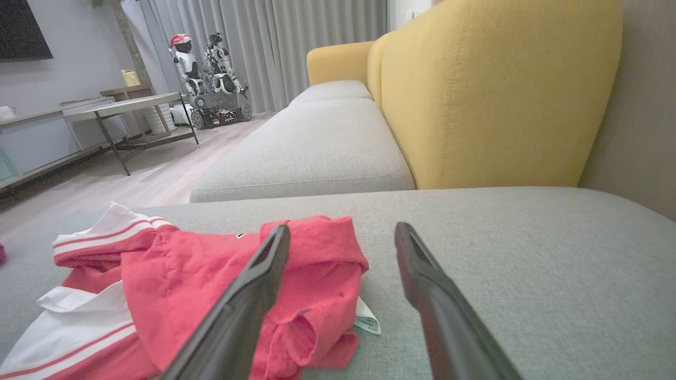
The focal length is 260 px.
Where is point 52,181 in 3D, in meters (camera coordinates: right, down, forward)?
(-2.264, -0.236, 1.955)

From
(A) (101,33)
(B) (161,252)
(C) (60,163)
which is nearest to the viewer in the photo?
(B) (161,252)

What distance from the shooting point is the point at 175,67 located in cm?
341.2

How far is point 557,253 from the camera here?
261mm

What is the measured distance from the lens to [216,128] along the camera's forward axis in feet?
9.825

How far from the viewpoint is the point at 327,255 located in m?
0.194

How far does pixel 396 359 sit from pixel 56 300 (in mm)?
304

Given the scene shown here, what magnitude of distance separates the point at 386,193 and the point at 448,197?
9.5 cm

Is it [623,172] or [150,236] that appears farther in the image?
[623,172]

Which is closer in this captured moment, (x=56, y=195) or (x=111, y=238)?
(x=111, y=238)

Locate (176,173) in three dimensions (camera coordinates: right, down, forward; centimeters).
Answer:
(-110.4, -25.7, 175.8)

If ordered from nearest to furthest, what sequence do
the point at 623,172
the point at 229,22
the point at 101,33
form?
the point at 623,172
the point at 101,33
the point at 229,22

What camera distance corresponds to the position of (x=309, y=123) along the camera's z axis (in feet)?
3.086

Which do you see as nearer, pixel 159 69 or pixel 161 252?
pixel 161 252

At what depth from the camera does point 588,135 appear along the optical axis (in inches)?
17.98

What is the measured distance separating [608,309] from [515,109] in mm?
355

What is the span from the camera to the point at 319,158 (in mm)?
644

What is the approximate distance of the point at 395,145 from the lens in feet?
2.449

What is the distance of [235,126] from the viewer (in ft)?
9.661

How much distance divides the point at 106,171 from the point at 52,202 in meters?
0.483

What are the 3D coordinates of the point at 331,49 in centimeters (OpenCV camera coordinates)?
(-6.3, -160.6, 255.1)

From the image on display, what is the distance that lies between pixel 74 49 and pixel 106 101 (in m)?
0.640

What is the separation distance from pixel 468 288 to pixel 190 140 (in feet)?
9.824
